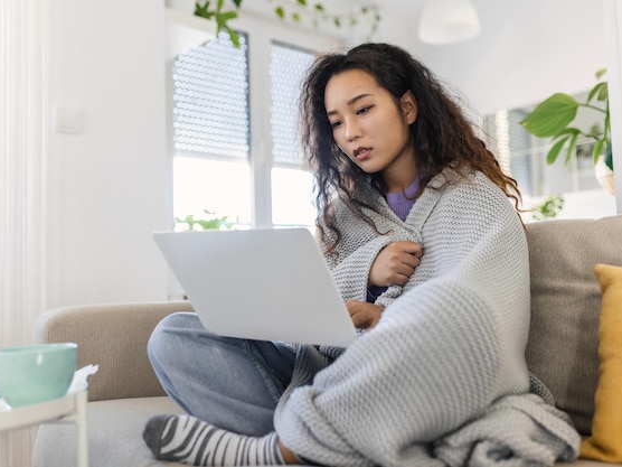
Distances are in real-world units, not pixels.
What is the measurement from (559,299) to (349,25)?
3.06m

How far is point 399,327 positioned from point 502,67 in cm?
349

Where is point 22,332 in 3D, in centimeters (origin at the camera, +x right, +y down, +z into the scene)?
(-82, 28, 196)

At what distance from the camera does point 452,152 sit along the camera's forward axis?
137 cm

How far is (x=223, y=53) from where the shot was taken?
3.36 meters

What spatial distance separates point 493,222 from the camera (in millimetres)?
1138

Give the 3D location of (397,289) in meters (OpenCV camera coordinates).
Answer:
(0.15, 0.10, 1.21)

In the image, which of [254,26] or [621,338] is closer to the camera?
[621,338]

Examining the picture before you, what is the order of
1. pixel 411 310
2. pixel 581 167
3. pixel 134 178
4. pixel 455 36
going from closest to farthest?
1. pixel 411 310
2. pixel 134 178
3. pixel 455 36
4. pixel 581 167

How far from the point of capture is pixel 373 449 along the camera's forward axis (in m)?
0.82

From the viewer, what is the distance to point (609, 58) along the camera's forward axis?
1.54m

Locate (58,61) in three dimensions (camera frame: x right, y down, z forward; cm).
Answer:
(-78, -53, 212)

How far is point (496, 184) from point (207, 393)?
24.9 inches

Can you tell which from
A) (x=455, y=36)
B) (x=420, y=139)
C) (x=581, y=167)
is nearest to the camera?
(x=420, y=139)

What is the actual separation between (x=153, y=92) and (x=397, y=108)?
121 centimetres

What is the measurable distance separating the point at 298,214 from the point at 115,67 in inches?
60.0

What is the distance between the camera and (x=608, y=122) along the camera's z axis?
2.03 m

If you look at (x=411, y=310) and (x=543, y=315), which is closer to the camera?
(x=411, y=310)

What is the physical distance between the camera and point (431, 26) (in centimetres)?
295

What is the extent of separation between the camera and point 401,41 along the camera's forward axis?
423 cm

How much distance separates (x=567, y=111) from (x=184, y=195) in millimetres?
1747

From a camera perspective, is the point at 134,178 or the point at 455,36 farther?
the point at 455,36

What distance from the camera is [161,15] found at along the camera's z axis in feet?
7.81
